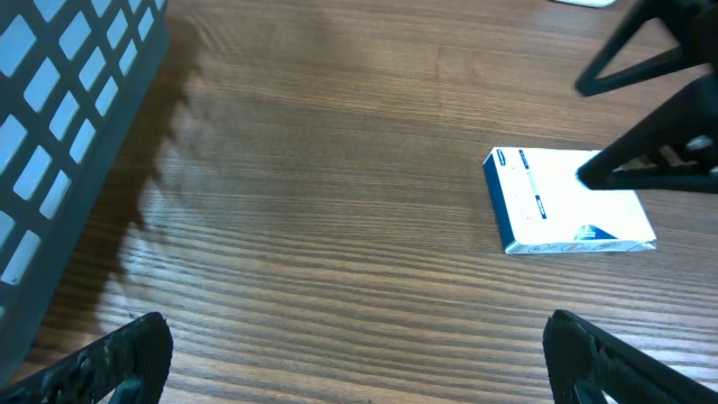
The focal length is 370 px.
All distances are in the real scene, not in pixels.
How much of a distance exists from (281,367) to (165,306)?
82 mm

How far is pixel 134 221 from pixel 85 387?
0.699 feet

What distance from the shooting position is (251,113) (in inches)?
11.92

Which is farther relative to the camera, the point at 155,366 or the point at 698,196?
the point at 698,196

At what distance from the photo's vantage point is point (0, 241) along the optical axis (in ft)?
0.53

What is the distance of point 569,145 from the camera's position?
0.32m

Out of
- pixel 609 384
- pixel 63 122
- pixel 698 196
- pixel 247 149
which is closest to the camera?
pixel 609 384

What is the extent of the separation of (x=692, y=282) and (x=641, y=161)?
0.486 ft

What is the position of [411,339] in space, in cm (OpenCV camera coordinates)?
(3.2, 8.7, 23.1)

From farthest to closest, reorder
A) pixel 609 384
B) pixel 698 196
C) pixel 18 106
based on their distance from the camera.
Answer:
pixel 698 196
pixel 18 106
pixel 609 384

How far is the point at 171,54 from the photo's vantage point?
1.067 feet

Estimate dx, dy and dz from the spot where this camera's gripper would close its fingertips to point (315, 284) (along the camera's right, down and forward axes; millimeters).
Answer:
(-29, 20, 146)

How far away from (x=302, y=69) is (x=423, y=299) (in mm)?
228

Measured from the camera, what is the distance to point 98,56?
0.21m

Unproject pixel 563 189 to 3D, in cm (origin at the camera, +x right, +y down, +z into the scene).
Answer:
(15.1, -1.0, 26.9)

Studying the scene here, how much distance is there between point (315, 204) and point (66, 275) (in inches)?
6.48

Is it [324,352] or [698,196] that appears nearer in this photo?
[324,352]

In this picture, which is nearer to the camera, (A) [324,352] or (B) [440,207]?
(A) [324,352]

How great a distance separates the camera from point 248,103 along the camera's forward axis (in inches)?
12.10

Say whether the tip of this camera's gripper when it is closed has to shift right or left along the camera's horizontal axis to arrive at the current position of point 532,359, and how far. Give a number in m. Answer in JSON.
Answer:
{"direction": "right", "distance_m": 0.111}

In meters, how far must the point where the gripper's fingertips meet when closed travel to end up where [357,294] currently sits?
0.15

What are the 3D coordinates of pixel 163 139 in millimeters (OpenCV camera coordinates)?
(-154, -49, 283)

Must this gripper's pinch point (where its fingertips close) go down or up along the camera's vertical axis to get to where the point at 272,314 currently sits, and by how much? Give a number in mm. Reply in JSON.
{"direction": "down", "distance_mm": 37}

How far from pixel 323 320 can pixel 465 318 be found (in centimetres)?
9.3

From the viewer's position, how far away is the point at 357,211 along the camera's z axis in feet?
0.89

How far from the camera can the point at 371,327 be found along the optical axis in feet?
0.76

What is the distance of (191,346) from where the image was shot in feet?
0.71
